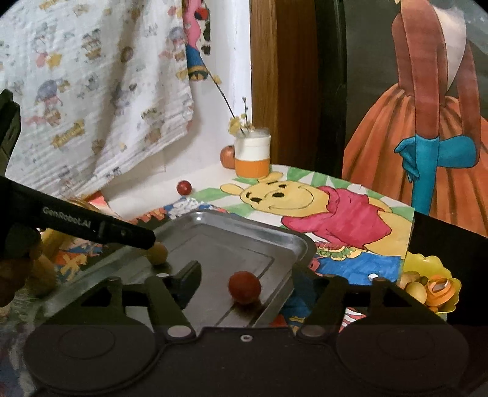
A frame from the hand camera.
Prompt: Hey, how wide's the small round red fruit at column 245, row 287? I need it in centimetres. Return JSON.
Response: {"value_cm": 2.9}

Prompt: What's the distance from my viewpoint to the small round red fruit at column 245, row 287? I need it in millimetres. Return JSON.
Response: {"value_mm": 192}

